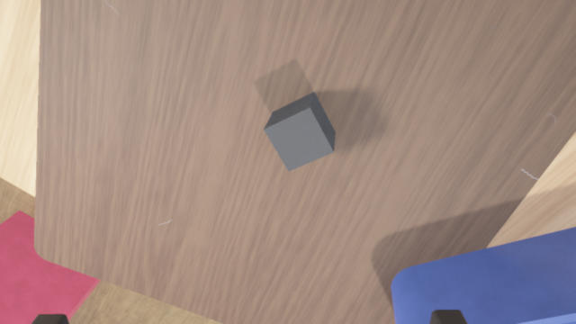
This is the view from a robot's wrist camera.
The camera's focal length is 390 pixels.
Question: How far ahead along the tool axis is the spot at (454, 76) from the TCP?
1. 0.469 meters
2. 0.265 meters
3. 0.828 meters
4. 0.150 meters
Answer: 4

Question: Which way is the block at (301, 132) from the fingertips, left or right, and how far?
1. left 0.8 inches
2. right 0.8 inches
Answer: 2

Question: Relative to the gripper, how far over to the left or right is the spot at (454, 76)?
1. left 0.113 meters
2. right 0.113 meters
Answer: 2

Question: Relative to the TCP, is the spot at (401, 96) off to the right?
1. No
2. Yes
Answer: 2

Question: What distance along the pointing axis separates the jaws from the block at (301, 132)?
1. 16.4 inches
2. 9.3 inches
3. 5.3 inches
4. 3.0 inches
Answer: 3

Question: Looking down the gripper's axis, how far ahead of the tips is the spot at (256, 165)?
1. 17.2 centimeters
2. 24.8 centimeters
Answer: 1

